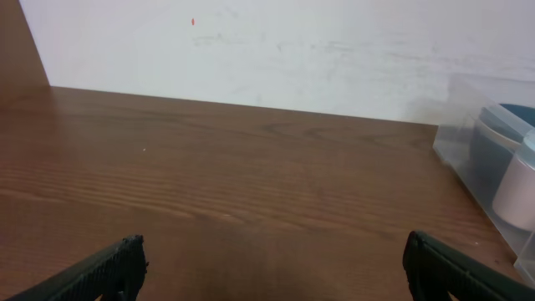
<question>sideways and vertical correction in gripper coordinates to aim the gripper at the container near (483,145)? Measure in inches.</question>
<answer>12.3in to the right, 3.6in down</answer>
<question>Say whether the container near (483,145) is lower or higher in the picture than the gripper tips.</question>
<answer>higher</answer>
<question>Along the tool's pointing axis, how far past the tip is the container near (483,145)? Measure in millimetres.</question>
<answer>285mm</answer>
